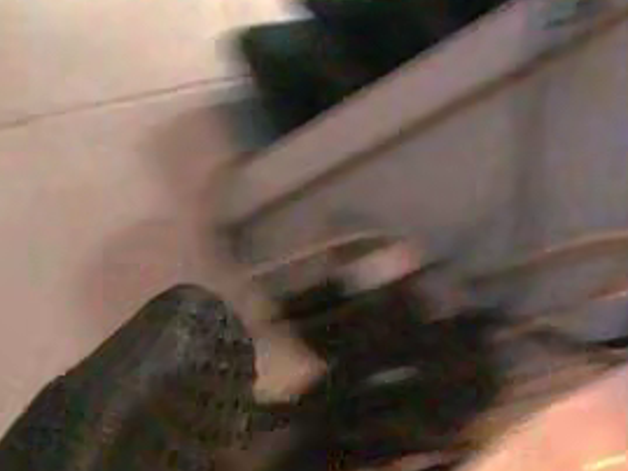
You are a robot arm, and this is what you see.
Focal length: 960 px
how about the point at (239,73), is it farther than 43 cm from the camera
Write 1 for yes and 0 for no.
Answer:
1
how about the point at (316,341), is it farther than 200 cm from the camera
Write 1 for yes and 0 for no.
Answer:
0
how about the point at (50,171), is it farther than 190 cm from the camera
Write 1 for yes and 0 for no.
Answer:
0
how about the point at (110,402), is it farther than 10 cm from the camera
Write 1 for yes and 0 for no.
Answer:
0
